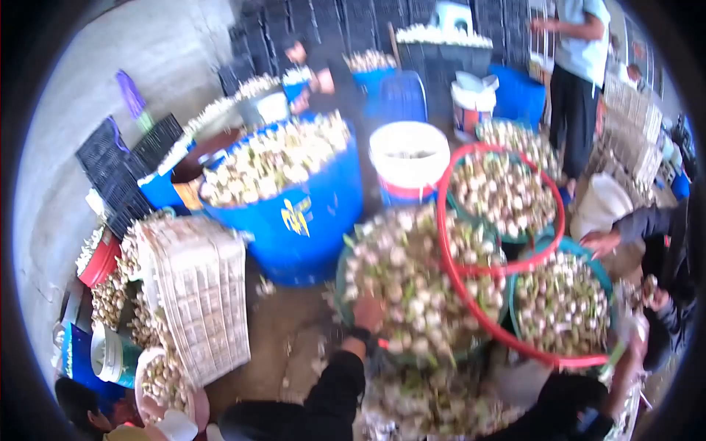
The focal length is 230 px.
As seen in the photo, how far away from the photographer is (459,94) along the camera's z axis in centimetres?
114.1

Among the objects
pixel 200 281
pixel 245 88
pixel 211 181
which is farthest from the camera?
pixel 245 88

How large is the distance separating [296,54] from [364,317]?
1469 millimetres

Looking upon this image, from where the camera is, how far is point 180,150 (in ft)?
3.613

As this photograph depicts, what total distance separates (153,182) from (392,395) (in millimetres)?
1754

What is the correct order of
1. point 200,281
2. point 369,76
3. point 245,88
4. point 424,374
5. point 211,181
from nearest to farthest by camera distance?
1. point 200,281
2. point 424,374
3. point 211,181
4. point 369,76
5. point 245,88

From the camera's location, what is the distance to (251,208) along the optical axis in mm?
569

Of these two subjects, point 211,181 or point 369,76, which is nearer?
point 211,181

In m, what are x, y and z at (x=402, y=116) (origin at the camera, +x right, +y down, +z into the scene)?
(0.345, -0.942, 1.632)

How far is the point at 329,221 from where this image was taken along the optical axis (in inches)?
26.97

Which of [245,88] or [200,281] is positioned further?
[245,88]

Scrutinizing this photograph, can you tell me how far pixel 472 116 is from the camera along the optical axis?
1.163 meters

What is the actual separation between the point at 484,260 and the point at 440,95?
1322mm

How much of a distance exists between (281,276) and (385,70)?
1.533 m

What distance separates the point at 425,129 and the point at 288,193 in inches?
25.20

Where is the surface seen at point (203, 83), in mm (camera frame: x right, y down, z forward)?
(-1893, -1832, 1799)

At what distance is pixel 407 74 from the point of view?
1.370 m

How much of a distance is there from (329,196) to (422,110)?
1.428 m

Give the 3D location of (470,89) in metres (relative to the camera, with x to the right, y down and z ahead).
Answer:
(0.742, -0.966, 1.152)

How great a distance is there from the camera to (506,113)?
3.648 feet

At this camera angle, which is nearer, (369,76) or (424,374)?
(424,374)

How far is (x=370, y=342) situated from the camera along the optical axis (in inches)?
16.83

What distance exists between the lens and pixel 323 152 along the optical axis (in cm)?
64.1
